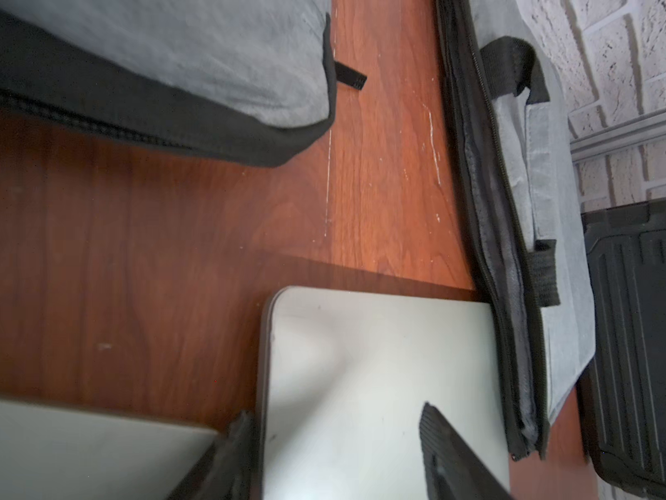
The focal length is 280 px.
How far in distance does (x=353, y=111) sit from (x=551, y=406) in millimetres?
240

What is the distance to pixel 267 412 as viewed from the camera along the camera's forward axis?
9.6cm

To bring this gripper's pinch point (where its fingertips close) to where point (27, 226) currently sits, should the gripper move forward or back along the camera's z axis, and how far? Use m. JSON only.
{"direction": "back", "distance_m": 0.021}

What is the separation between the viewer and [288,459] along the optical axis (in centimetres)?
9.9

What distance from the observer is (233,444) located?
0.240ft

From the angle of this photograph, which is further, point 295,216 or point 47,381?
point 295,216

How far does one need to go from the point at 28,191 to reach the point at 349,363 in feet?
0.375

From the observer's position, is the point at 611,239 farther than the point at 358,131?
Yes

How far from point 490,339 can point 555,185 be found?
142 millimetres

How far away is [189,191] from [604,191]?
782 millimetres

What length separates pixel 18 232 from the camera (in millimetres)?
73

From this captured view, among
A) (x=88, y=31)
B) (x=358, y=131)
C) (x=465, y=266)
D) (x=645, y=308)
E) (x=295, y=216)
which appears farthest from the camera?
(x=645, y=308)

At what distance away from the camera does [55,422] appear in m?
0.070

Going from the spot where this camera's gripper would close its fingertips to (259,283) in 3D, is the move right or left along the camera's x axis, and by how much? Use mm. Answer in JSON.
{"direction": "left", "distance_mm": 32}

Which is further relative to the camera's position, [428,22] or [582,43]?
[582,43]

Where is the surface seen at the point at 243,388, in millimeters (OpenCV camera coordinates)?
(-32, 48, 102)

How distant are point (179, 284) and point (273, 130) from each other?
0.057 meters

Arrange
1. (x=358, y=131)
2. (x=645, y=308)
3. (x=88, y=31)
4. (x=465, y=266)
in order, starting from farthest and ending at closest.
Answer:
(x=645, y=308)
(x=465, y=266)
(x=358, y=131)
(x=88, y=31)

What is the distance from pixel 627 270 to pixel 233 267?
515mm

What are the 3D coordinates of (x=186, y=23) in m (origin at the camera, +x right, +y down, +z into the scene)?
(-0.040, -0.058, 0.079)

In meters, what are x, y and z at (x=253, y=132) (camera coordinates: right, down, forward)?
(-0.025, -0.034, 0.088)

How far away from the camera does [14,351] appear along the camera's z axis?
0.228ft

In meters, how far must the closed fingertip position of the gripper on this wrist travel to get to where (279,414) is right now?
0.022

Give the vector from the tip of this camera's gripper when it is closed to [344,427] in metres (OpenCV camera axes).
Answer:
(0.002, 0.017, 0.021)

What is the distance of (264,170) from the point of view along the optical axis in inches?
4.67

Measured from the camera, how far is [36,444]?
0.067 m

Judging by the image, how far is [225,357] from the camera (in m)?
0.100
